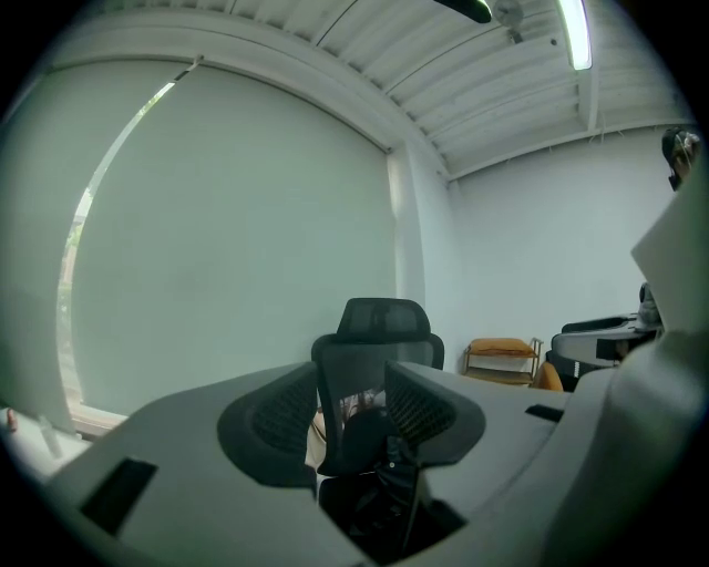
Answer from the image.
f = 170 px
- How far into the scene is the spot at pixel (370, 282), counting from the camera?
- 1.089 m.
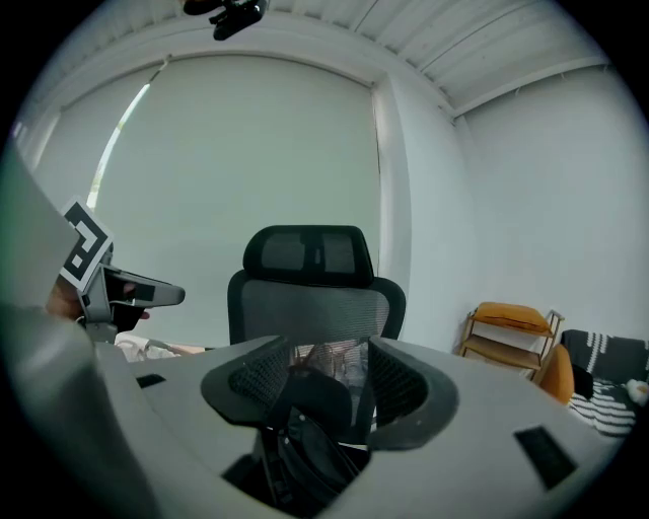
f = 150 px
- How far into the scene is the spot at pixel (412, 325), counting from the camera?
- 0.789 m.
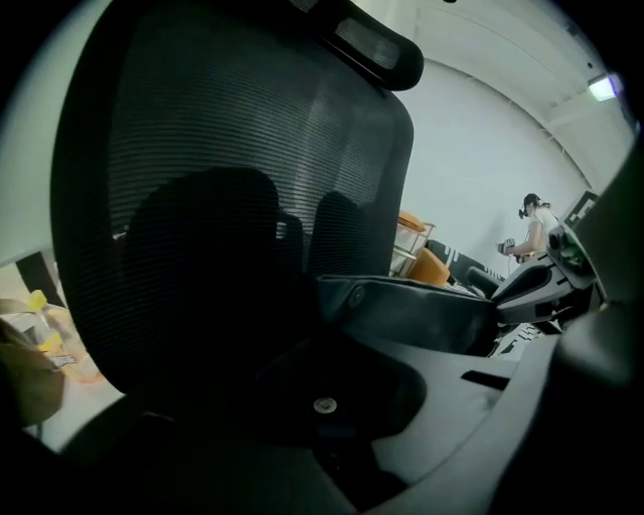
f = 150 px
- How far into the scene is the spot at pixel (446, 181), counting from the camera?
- 1.339 m.
